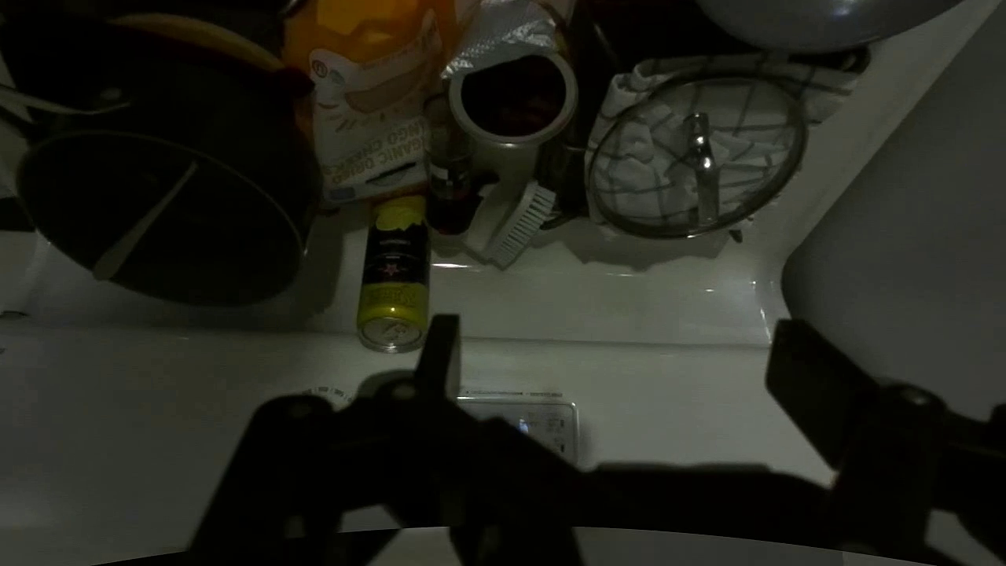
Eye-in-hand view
> How far back from the lens is the dark pot located at (x=170, y=215)?
[A] 0.42 metres [B] 0.87 metres
A
> Hey, how wide's the yellow can located at (x=394, y=286)?
[A] 0.05 metres [B] 0.08 metres [C] 0.12 metres [D] 0.04 metres
A
> Length of the yellow can located at (x=394, y=286) (longest side)?
[A] 0.07 metres [B] 0.14 metres
B
> Measure the orange bag located at (x=369, y=94) to the brush located at (x=519, y=224), straight line.
[A] 0.40 metres [B] 0.08 metres [C] 0.18 metres
C
